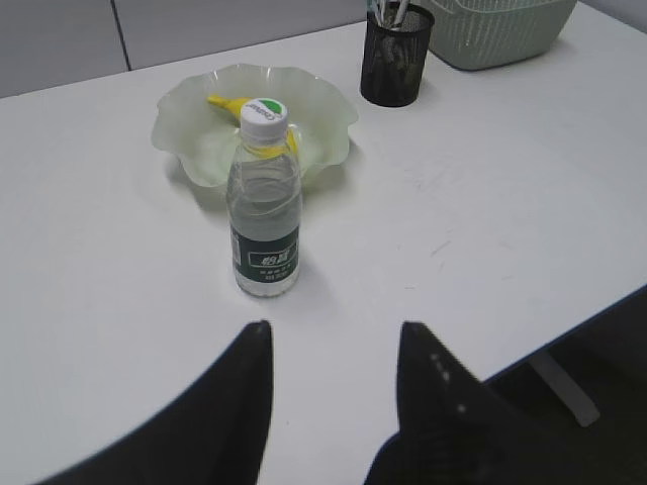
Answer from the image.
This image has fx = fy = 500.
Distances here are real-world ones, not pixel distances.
Euclidean the spot at (x=108, y=169)–the spot at (x=23, y=176) - 0.083 m
the spot at (x=619, y=63)-the spot at (x=485, y=379) closer to camera - the spot at (x=485, y=379)
nearest pick (the spot at (x=84, y=247), the spot at (x=633, y=178)) - the spot at (x=84, y=247)
the spot at (x=23, y=176) camera distance - 0.519 m
the spot at (x=94, y=235) z-depth - 0.464 m
Euclidean distance the spot at (x=485, y=379) to the spot at (x=633, y=178) - 0.328 m
the spot at (x=108, y=169) camera distance - 0.531 m
